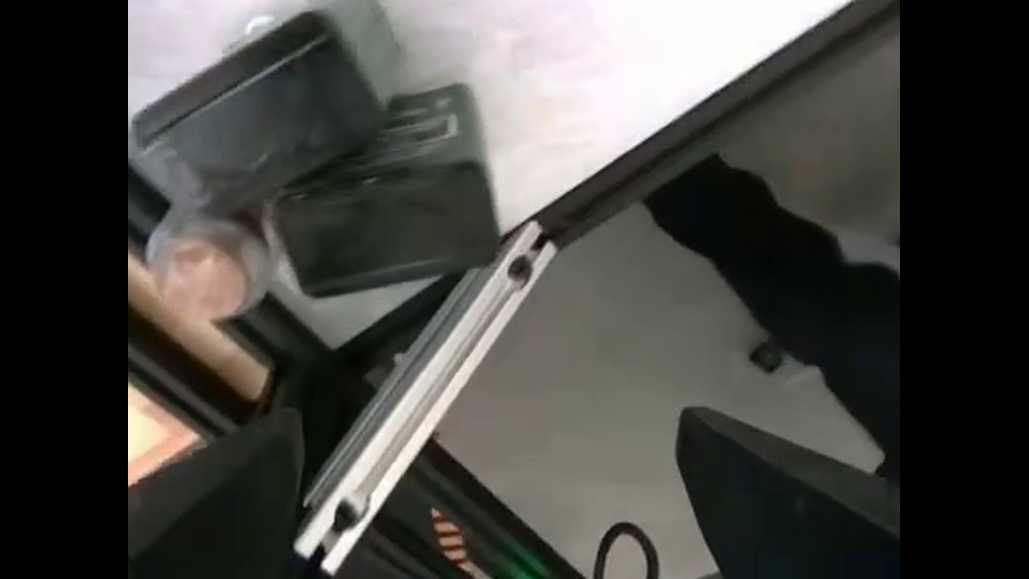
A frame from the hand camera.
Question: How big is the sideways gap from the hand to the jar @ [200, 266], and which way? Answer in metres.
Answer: 0.084 left

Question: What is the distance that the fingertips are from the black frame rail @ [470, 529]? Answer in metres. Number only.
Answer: 0.245

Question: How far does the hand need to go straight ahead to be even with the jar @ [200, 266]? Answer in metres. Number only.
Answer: 0.087

